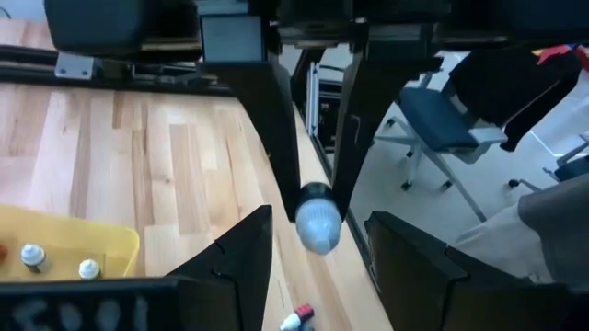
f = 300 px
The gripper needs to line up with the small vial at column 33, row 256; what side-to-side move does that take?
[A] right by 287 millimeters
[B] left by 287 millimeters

B

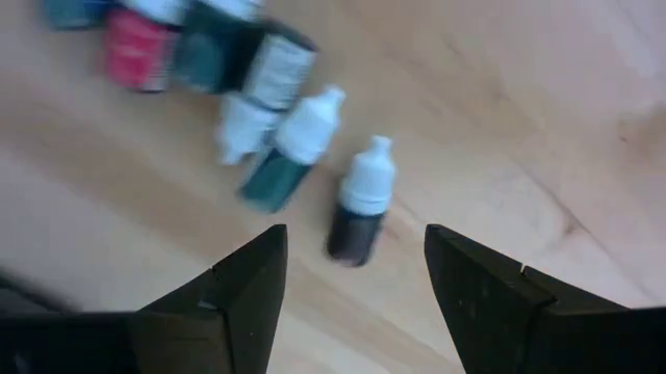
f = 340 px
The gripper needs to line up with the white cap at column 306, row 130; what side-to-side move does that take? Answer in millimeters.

left by 18 millimeters

